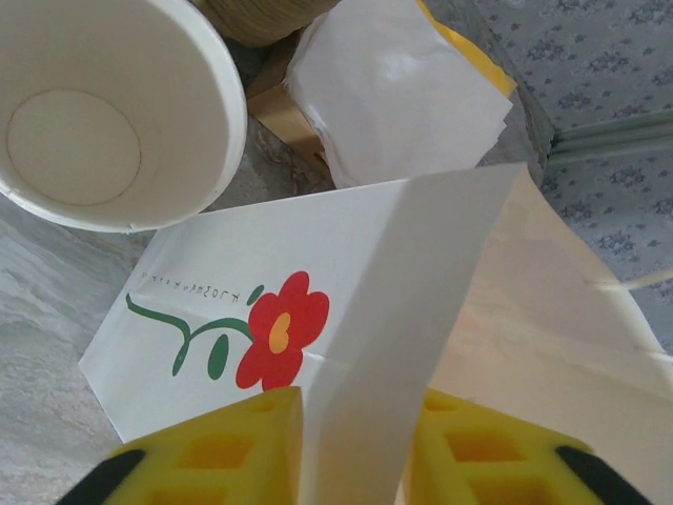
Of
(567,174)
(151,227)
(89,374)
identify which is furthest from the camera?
(567,174)

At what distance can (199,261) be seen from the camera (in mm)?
201

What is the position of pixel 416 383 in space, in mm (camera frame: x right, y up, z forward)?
(15, -26, 82)

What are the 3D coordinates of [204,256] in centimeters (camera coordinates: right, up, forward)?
(-6.6, -0.1, 19.9)

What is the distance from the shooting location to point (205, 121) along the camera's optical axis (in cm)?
17.8

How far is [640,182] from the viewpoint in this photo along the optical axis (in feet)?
2.079

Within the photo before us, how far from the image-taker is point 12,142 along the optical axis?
19.8 cm

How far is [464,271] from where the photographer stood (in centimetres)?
8.5

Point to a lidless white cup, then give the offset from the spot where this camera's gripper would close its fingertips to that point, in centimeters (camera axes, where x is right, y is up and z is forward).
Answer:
[95,105], offset (-13.4, 11.4, 12.7)

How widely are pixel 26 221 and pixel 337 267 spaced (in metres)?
0.228

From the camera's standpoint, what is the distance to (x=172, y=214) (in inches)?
5.94

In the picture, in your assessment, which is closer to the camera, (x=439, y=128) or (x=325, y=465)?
(x=325, y=465)

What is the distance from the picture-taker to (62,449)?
0.260m

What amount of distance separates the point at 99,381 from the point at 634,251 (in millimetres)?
680

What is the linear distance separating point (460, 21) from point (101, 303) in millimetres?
512

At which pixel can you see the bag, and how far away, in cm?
(242,263), 16.6 cm

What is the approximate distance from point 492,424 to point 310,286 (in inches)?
2.62

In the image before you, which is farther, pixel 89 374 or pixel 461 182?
pixel 89 374

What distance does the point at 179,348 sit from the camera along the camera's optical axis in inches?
6.78
